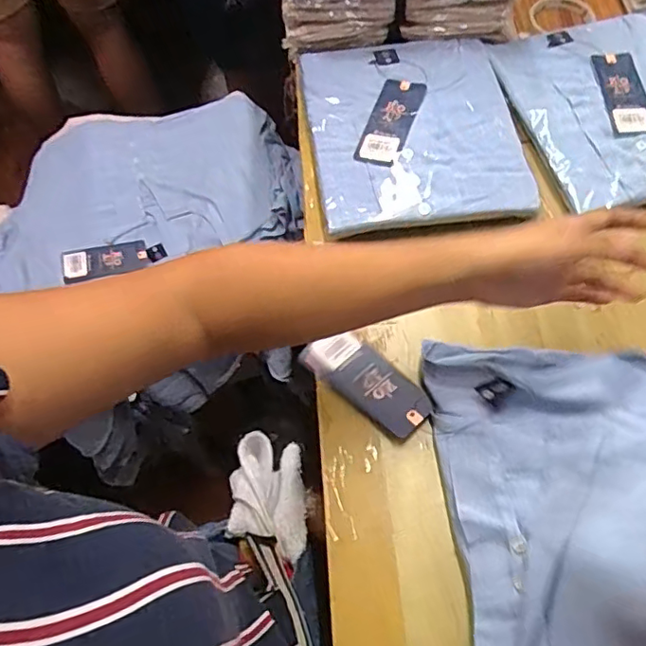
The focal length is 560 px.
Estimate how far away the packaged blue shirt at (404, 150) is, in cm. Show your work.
Edge pixels: (314, 164), (519, 140)
Actual size ≈ 21.4 cm
Size in the image = sqrt((519 - 314)^2 + (164 - 140)^2) = 206 px
Depth = focal length * actual size / size in the image = 560 * 21.4 / 206 = 58.2 cm
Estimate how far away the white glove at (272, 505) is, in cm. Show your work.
Edge pixels: (294, 443), (290, 563)
Actual size ≈ 11.5 cm
Size in the image = sqrt((294 - 290)^2 + (563 - 443)^2) = 120 px
Depth = focal length * actual size / size in the image = 560 * 11.5 / 120 = 53.7 cm
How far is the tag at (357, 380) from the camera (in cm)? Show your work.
Edge pixels: (315, 341), (420, 426)
Actual size ≈ 11.4 cm
Size in the image = sqrt((420 - 315)^2 + (426 - 341)^2) = 135 px
Depth = focal length * actual size / size in the image = 560 * 11.4 / 135 = 47.3 cm
